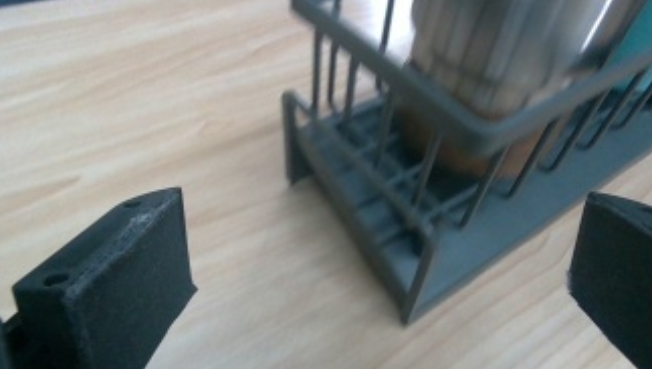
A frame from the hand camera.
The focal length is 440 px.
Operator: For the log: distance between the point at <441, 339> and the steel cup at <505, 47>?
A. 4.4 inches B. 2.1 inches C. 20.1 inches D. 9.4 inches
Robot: A.
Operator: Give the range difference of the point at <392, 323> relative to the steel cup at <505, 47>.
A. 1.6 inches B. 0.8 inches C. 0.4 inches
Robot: A.
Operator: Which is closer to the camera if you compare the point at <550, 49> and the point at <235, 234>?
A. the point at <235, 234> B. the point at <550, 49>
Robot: B.
